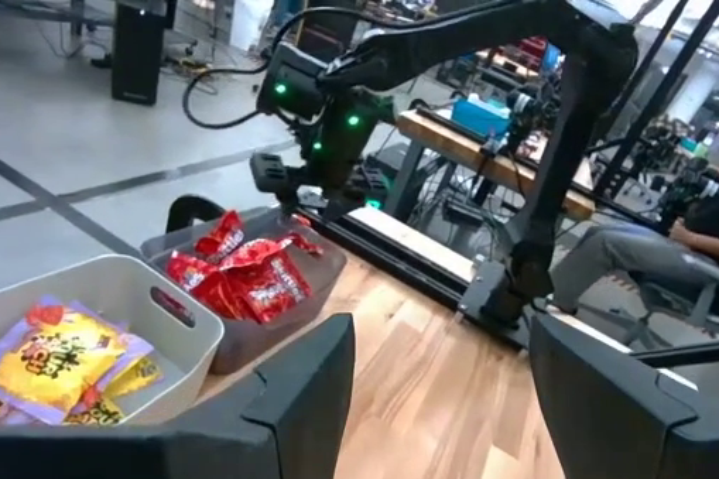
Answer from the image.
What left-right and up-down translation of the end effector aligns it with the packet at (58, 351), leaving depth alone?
left 27.2 centimeters; down 12.7 centimeters
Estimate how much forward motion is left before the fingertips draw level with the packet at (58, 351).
19.9 centimeters
